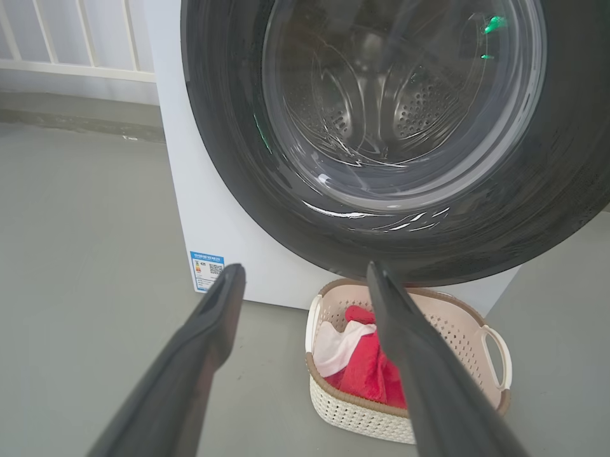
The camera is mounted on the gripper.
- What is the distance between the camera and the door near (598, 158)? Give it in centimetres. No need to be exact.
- The depth is 36 centimetres.
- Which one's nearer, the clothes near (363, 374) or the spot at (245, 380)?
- The clothes near (363, 374) sits closer.
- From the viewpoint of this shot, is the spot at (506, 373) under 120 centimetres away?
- Yes
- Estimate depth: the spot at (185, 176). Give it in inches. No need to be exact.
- About 20 inches.
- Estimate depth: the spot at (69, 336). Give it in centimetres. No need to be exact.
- Approximately 54 centimetres.
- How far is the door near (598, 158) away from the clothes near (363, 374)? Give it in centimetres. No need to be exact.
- Looks like 40 centimetres.
